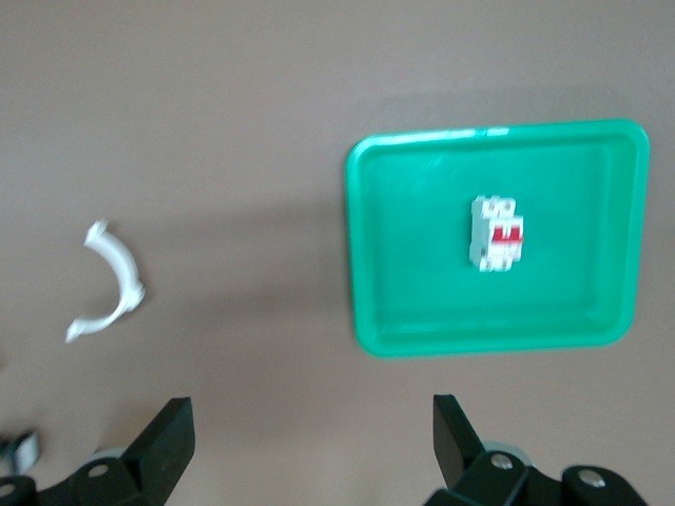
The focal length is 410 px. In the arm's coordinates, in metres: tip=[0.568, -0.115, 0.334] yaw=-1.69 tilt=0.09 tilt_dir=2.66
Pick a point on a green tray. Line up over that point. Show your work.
Green tray: pixel (400, 316)
Spot straight below the gripper: (337, 246)
Gap right in the image ≈ 0.077 m
Gap up in the image ≈ -0.091 m
Image right, in the arm's axes = (cos(yaw), sin(yaw)) = (cos(-1.69), sin(-1.69)) = (-0.119, -0.993)
Image up, in the arm's axes = (-sin(yaw), cos(yaw)) = (0.993, -0.119)
Move = gap right × image right + gap up × image up = 0.077 × (-0.119, -0.993) + (-0.091) × (0.993, -0.119) = (-0.100, -0.066) m
Target = tip + move = (0.568, -0.115) + (-0.100, -0.066) = (0.468, -0.181) m
Distance to move = √((-0.100)² + (-0.066)²) = 0.120 m
Lined up before the move (within 0.02 m)? 0.120 ≥ 0.02, so no
